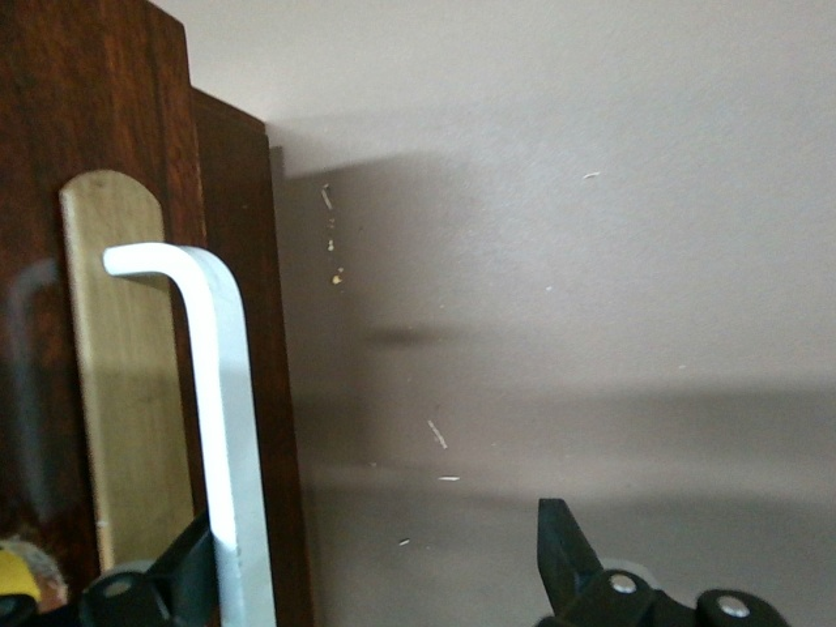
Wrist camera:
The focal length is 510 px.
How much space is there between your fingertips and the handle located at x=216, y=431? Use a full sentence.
The gap from the gripper tips to the handle located at x=216, y=431 is around 6.6 cm.
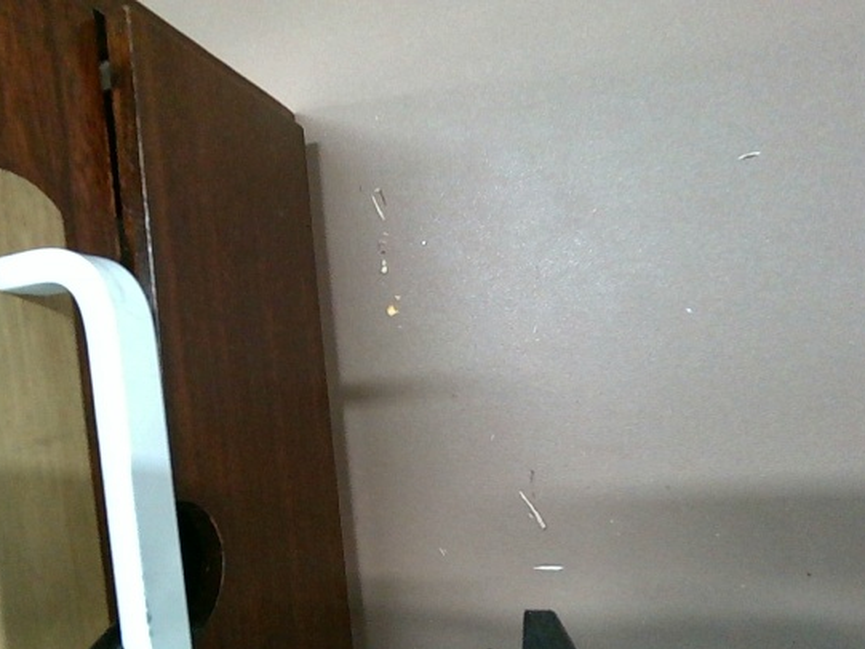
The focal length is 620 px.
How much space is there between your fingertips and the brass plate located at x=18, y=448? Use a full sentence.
The gap from the gripper tips to the brass plate located at x=18, y=448 is around 9.0 cm.
